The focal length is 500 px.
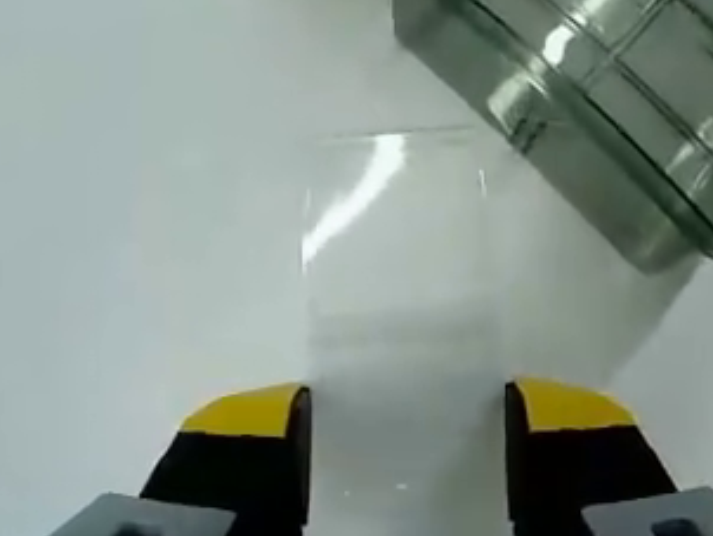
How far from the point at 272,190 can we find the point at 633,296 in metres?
0.111

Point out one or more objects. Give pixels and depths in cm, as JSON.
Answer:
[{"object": "box", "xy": [629, 53], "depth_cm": 14.0}]

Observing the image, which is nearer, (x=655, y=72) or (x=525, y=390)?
(x=525, y=390)

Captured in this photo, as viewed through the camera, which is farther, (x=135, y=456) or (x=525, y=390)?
(x=135, y=456)

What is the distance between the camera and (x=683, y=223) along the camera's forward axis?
0.294ft

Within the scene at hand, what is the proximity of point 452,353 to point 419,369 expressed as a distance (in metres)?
0.010

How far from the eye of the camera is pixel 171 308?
140 mm

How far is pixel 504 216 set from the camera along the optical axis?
137mm

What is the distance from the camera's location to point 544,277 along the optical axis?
0.134m

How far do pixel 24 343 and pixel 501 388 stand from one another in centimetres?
15.2

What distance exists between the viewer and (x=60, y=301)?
0.143m

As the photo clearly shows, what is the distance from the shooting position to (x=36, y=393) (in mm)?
139

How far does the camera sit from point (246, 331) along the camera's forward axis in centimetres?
13.8

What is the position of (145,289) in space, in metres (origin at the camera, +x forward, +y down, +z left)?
(0.142, 0.009, 0.064)

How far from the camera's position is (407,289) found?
0.137m

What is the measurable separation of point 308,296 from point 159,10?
118 mm

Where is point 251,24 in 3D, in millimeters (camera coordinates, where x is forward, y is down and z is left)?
(152, -80, 37)
